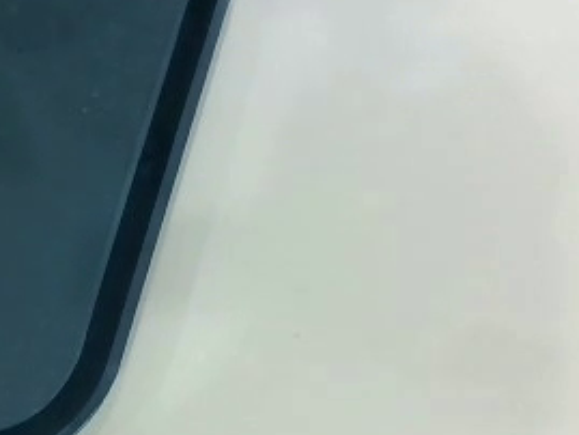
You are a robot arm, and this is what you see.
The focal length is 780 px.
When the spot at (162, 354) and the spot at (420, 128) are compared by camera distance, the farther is the spot at (420, 128).
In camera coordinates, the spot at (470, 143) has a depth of 34.9 centimeters.
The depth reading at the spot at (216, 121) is 31.1 centimeters.
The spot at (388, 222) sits 33.2 centimeters from the camera.
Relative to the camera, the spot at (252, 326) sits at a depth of 30.9 centimeters.
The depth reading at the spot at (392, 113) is 33.8 centimeters.
